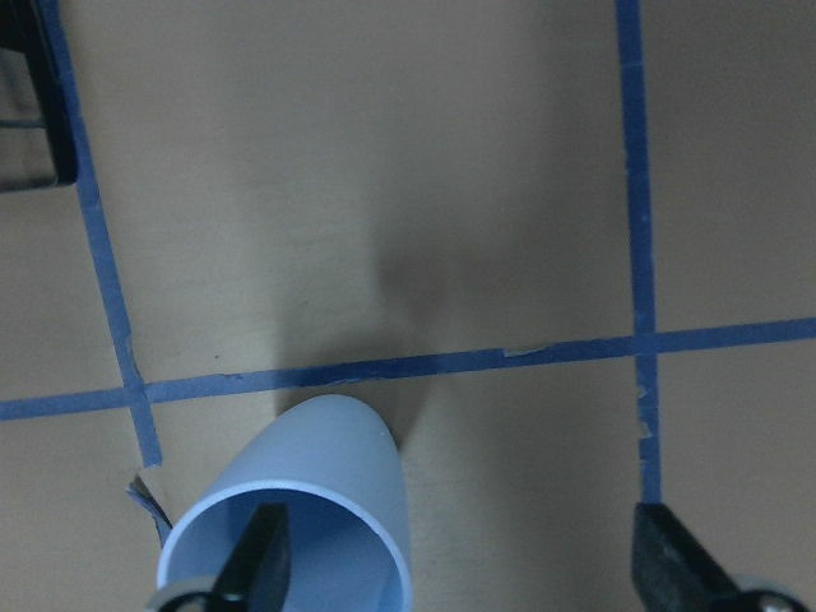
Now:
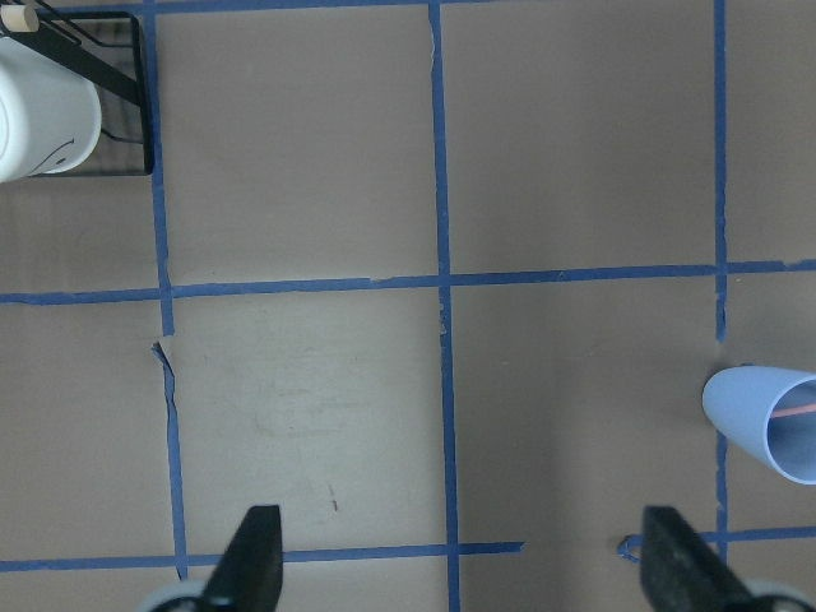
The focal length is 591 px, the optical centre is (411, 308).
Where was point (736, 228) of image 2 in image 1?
out of view
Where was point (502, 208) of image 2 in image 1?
[766, 198]
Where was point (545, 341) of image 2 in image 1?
out of view
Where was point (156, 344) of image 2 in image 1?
[135, 482]
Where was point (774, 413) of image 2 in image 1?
out of view
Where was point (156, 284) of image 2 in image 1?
[118, 382]
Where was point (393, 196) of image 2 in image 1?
[543, 191]
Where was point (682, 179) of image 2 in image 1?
out of view
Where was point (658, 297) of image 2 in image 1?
out of view
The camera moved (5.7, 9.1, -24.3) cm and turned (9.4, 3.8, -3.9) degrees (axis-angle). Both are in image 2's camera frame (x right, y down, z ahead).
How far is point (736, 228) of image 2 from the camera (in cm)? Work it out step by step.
Same point in image 1: out of view, so can't triangulate
Estimated depth ≈ 51.1 cm
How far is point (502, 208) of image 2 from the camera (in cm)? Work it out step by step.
Same point in image 1: (766, 198)
Lens distortion: small
Without the rotation = (766, 198) rotated by (-9.4, -3.8, 3.9) degrees = (713, 320)
Disparity in x = 713 − 502 = 211 px
Pixels from centre = 713 − 411 = 302 px
Depth = (focal length × move right − pixels from centre × move ahead) ÷ disparity = (591 × 5.7 − 302 × (-24.3)) ÷ 211 = (3368.7 − (-7338.6)) ÷ 211 = 10707.3 ÷ 211 = 50.7 cm
